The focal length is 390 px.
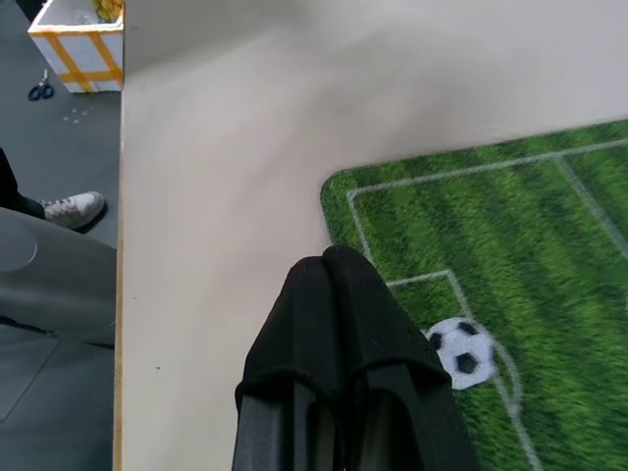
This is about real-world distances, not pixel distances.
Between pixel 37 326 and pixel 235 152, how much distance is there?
29.5cm

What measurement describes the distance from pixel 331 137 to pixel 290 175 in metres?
0.03

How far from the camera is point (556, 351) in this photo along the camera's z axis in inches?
5.51

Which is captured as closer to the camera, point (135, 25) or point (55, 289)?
point (135, 25)

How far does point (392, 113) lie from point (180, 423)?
179mm

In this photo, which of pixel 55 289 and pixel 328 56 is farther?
pixel 55 289

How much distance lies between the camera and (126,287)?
155mm

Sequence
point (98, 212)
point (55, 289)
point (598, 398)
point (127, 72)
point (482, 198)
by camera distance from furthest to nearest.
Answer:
point (98, 212) > point (55, 289) > point (127, 72) > point (482, 198) > point (598, 398)

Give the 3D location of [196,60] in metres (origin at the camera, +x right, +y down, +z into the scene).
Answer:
(-0.069, -0.108, 0.237)

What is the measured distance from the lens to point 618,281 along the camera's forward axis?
153 mm

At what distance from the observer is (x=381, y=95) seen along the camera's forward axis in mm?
221

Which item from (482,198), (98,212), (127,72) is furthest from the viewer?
(98,212)

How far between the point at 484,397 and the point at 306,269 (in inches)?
3.63

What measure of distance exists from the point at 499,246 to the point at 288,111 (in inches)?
5.02

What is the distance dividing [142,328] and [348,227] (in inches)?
3.66

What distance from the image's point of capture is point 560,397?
13.2 cm

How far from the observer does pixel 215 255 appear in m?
0.17

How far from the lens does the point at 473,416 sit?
0.13 metres

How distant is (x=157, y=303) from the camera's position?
0.504 ft

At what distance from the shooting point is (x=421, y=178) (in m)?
0.18

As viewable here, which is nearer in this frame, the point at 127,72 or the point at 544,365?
the point at 544,365

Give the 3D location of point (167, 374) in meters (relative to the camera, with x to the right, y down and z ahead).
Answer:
(-0.051, 0.051, 0.140)

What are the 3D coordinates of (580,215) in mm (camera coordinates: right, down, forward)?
(121, -9, 170)
